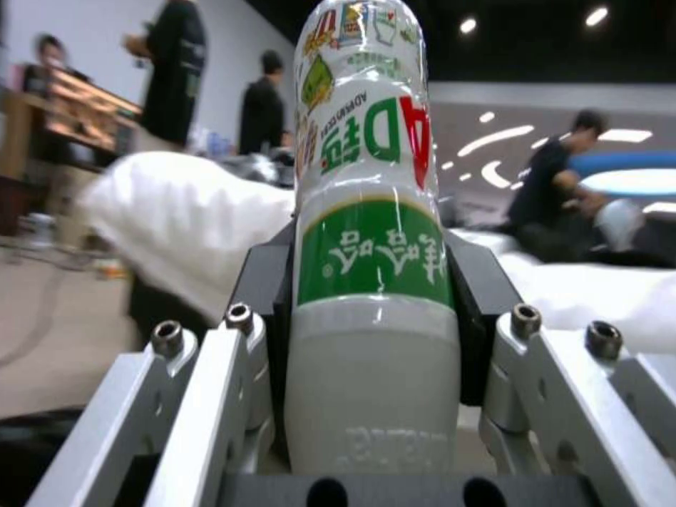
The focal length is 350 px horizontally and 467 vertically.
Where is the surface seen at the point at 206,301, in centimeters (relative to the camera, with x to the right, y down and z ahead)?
(-25.7, 7.1, 67.9)

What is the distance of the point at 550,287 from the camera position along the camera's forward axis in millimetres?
351

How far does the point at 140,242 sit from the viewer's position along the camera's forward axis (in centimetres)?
82.1

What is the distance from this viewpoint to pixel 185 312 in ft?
2.501

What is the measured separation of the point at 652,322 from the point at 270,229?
52.3 cm

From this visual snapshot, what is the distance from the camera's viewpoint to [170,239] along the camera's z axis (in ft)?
2.463

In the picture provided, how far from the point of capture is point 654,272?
0.334 metres

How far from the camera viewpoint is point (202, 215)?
27.98 inches

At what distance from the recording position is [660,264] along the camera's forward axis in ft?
1.209

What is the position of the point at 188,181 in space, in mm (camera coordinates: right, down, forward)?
(-336, -122, 781)

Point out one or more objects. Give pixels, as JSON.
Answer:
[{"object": "bottle", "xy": [373, 282]}]

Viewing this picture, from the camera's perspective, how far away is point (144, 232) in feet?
2.644
